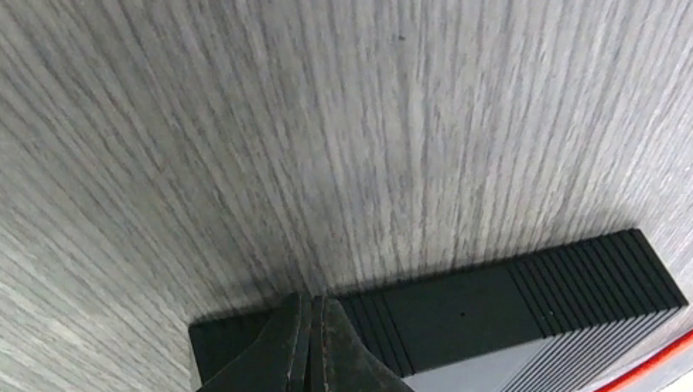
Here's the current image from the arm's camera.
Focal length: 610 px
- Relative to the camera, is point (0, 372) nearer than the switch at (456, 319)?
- yes
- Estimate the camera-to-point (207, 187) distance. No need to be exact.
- 11 centimeters
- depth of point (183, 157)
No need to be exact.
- 10 centimeters
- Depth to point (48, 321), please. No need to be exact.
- 13 centimeters
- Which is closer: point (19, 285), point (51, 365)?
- point (19, 285)
